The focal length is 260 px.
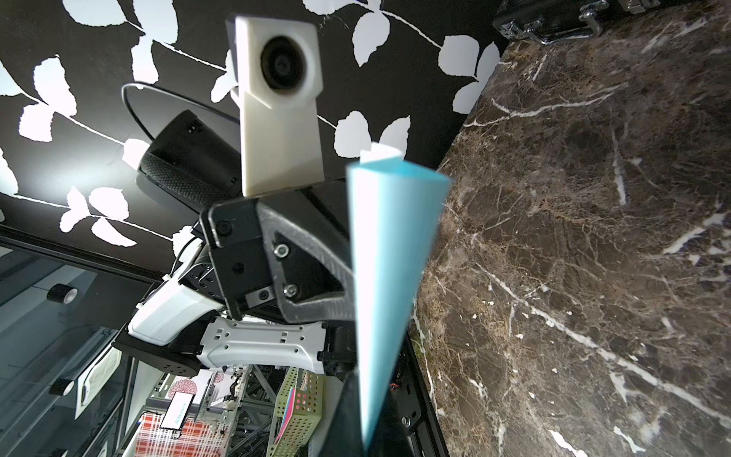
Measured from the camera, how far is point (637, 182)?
0.776 feet

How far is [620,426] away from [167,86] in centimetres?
77.5

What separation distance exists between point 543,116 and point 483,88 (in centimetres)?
25.8

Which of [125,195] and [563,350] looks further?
[125,195]

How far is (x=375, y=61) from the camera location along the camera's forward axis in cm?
52.7

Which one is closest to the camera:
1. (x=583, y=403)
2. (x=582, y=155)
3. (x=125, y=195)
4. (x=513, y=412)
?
(x=583, y=403)

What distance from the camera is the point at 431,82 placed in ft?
1.819

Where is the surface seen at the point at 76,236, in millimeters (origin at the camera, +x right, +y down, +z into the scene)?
(-681, 3, 609)

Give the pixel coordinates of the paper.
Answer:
[389, 253]

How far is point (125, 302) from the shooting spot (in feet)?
2.211

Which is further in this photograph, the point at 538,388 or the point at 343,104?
the point at 343,104

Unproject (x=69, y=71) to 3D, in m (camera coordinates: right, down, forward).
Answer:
(-0.545, -0.284, 0.477)

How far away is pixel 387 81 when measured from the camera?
1.788 ft

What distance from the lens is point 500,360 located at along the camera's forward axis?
299 millimetres

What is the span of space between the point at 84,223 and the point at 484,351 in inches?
34.08

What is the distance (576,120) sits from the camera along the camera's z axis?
0.312 m

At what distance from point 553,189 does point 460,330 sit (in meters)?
0.209

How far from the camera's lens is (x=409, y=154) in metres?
0.616
